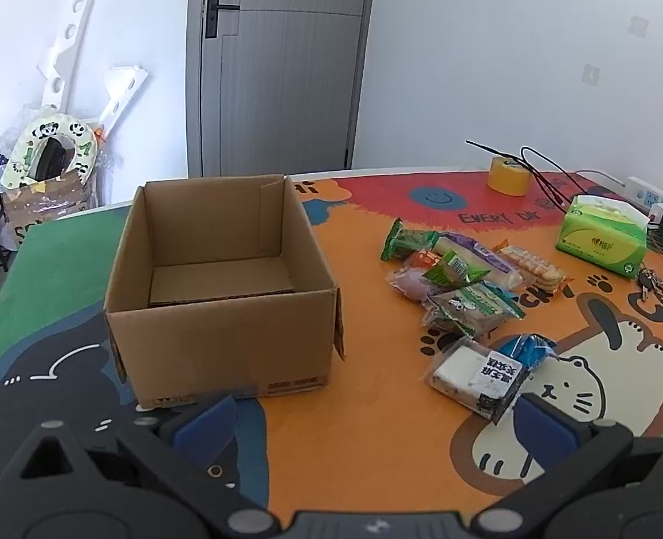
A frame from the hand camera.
Input: Estimate the true distance between point (454, 407) and point (344, 52).
A: 3733 millimetres B: 2021 millimetres
Output: B
Input: How far does point (454, 407) lie from the point of view of this shot?
A: 319 millimetres B: 469 millimetres
Output: A
Input: Estimate the camera's range to point (473, 22).
A: 319 millimetres B: 1227 millimetres C: 626 millimetres
Output: B
Input: For my depth test, please say which of point (224, 502) and point (534, 323) is the farther object.
A: point (224, 502) B: point (534, 323)
Output: B
